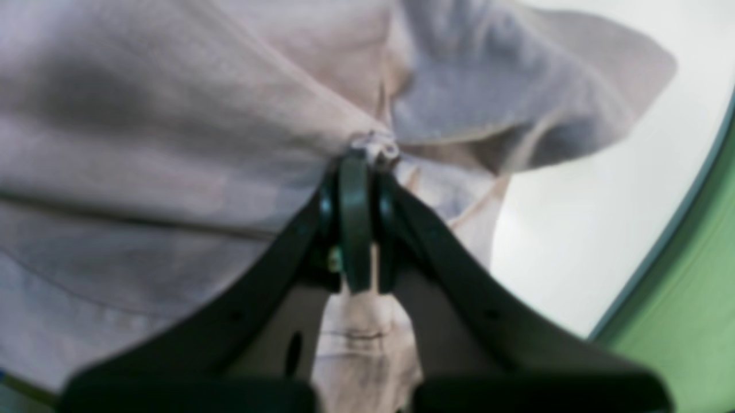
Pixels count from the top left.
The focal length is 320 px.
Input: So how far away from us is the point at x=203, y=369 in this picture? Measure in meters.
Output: About 0.046 m.
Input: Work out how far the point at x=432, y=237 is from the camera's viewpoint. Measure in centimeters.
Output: About 8.1 cm.
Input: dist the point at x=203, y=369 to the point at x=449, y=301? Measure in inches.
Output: About 1.7 in.
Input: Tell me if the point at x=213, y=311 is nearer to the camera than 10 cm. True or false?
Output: True.
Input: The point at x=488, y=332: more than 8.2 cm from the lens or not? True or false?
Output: False.
